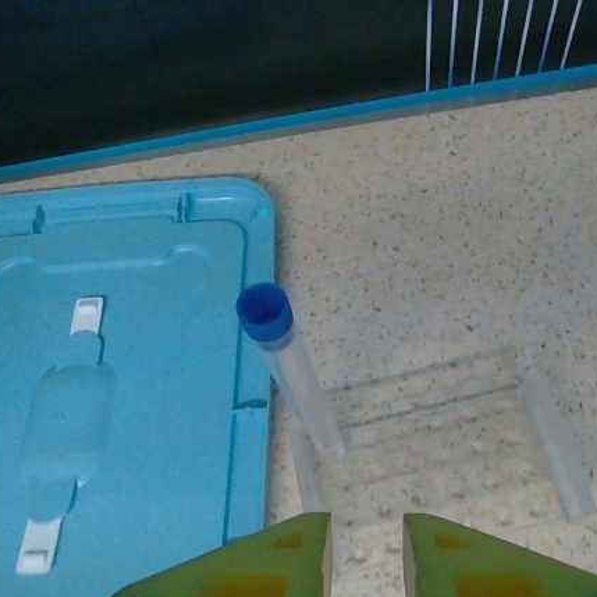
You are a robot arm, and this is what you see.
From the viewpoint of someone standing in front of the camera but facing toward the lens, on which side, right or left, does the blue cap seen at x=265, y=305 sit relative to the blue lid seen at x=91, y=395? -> left
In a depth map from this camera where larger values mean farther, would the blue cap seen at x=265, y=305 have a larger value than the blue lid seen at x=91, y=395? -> no
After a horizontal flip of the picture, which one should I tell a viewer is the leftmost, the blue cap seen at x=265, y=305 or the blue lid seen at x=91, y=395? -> the blue cap
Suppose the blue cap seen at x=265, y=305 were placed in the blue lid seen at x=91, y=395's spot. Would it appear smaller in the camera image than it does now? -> yes
